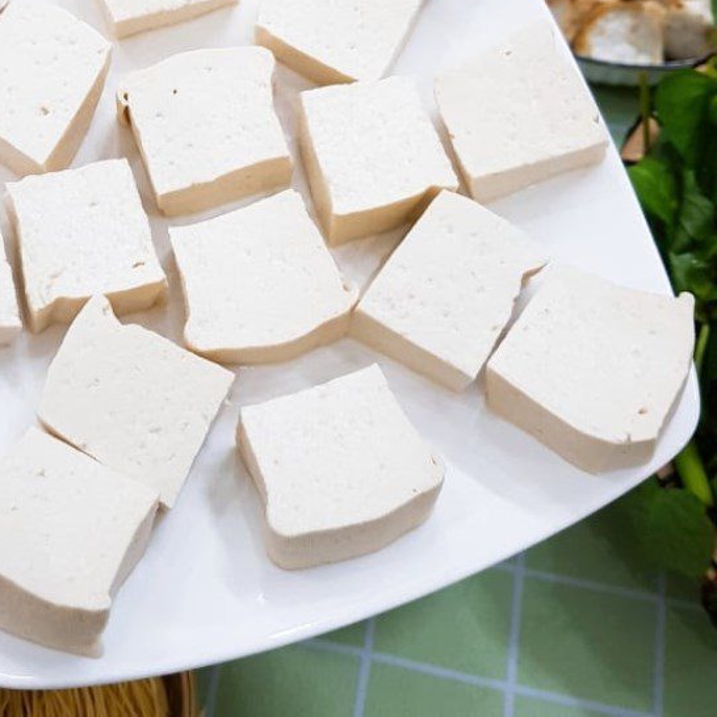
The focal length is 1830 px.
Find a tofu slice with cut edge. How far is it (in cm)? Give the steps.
Pixel: (47, 541)
Opposite edges: (13, 633), (84, 455)
Size in pixels = √((84 - 13)² + (633 - 455)²) = 192 px
Real size ≈ 4.8 cm
Distance from the camera = focal length × real size / size in pixels = 1830 × 4.8 / 192 = 45.8 cm
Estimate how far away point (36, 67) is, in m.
0.524
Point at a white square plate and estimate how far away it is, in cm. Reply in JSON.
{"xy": [216, 506], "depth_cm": 48.5}
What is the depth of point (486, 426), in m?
0.497
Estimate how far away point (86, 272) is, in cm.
49.7
